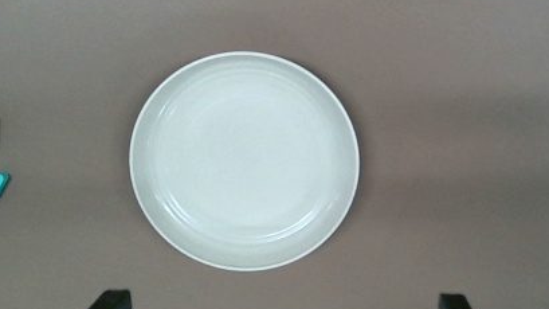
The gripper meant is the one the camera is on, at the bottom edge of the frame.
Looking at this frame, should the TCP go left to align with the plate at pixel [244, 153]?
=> yes
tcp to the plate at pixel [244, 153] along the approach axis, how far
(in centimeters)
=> I'd say 30.6 centimeters.
